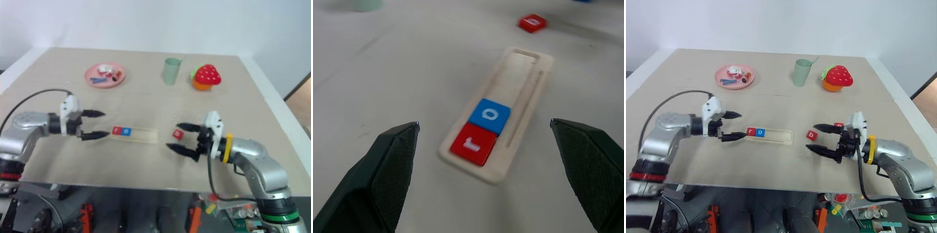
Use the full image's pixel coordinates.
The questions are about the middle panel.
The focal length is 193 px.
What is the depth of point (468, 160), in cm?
16.8
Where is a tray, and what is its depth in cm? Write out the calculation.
Pixel: (526, 82)
Endpoints: (472, 98), (528, 123)
Span in the image = √((528 - 472)² + (123 - 98)²) = 61 px
True span ≈ 6.6 cm
Distance = focal length · true span / span in the image = 193 · 6.6 / 61 = 20.9 cm
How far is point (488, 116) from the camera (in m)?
0.187
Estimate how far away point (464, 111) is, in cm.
20.3
